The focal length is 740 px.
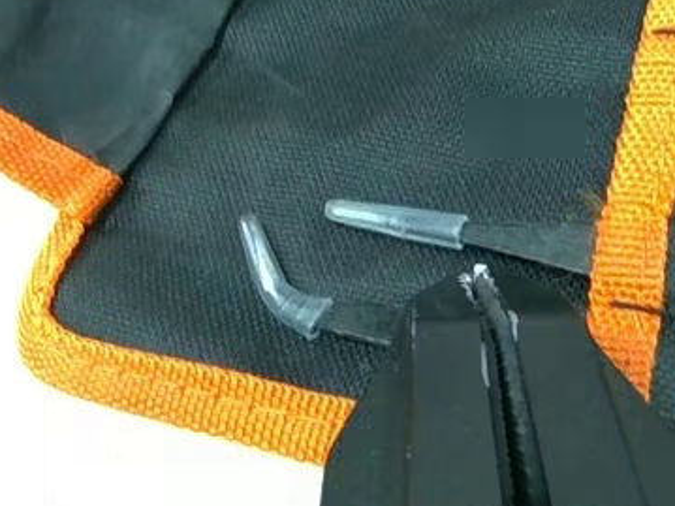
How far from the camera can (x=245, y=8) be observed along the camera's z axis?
14.3 cm

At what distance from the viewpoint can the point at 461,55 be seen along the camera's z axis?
4.81 inches

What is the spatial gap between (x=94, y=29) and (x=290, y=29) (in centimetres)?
3.7

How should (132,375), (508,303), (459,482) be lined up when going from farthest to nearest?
(132,375) > (508,303) > (459,482)

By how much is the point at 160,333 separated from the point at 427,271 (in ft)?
0.132

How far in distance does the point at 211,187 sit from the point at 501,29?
0.180 feet

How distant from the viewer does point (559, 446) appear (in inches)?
2.47

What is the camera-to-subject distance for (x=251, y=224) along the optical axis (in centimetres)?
11.6

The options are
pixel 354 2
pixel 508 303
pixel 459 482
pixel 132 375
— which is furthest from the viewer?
pixel 354 2

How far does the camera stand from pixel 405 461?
6.3cm

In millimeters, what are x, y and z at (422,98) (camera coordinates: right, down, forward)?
(14, -25, 120)

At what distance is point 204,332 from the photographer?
110mm

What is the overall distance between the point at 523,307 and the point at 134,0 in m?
0.100

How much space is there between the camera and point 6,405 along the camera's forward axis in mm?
119

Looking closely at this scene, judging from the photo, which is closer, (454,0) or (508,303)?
(508,303)

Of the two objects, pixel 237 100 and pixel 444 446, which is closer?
pixel 444 446

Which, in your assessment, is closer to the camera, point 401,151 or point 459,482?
point 459,482

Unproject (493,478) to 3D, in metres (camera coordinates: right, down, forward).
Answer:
(0.013, 0.018, 0.060)

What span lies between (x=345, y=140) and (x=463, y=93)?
21 mm

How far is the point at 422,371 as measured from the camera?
7.1 centimetres

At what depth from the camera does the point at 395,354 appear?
8.0cm

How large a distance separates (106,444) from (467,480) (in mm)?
68

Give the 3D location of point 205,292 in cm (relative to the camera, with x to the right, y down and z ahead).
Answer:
(-1.9, 0.6, 11.2)
